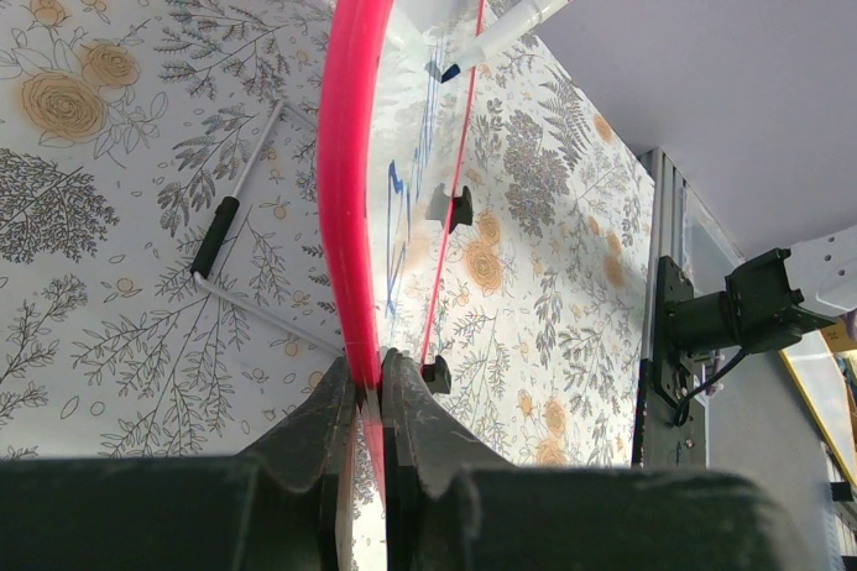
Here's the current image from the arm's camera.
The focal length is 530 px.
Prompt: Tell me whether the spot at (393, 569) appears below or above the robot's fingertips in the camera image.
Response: below

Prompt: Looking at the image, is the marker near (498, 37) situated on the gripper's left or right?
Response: right

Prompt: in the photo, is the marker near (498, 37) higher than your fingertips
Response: yes

